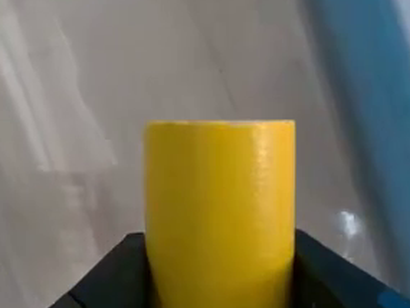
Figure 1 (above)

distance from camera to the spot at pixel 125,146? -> 162 mm
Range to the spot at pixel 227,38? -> 166 mm
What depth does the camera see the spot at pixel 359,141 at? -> 169 mm
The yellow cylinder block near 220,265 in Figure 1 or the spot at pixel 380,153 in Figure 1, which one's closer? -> The yellow cylinder block near 220,265 in Figure 1
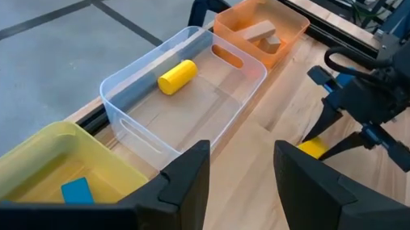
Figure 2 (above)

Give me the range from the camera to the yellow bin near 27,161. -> 271 mm
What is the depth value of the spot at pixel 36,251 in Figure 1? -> 159 mm
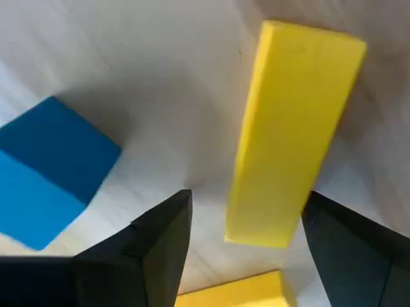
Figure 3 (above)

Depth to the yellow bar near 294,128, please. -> 76 mm
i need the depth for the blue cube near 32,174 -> 74 mm
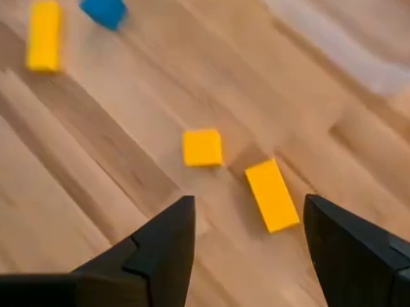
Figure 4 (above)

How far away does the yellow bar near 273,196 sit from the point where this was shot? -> 281 mm
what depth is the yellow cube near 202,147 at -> 283 mm
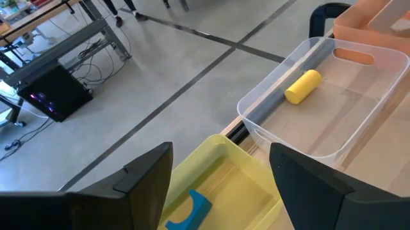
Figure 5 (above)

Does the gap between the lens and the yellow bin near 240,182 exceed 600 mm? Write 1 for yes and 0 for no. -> 0
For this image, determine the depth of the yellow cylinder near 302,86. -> 348 mm
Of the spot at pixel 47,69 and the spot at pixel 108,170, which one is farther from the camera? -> The spot at pixel 47,69
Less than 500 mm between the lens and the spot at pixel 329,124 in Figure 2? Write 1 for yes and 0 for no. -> 1
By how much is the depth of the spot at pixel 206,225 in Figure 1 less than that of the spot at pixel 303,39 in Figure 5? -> 1780 mm
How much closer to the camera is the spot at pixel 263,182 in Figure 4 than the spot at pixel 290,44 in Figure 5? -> 1591 mm
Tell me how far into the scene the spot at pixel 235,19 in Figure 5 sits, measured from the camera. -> 2540 mm
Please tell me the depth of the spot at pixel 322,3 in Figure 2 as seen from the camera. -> 2092 mm
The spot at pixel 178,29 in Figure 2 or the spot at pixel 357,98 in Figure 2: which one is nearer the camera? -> The spot at pixel 357,98 in Figure 2
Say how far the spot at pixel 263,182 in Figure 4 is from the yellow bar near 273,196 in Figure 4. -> 15 mm
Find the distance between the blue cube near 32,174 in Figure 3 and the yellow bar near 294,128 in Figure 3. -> 71 mm
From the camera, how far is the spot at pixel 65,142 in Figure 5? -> 2066 mm
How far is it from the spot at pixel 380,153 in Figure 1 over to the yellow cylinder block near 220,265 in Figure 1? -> 105 mm
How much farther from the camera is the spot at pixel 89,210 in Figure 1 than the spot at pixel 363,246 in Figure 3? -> 96 mm
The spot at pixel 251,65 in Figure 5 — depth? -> 1861 mm
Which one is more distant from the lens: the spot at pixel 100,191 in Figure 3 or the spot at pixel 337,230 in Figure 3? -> The spot at pixel 100,191 in Figure 3
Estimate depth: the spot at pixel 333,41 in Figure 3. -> 65 mm
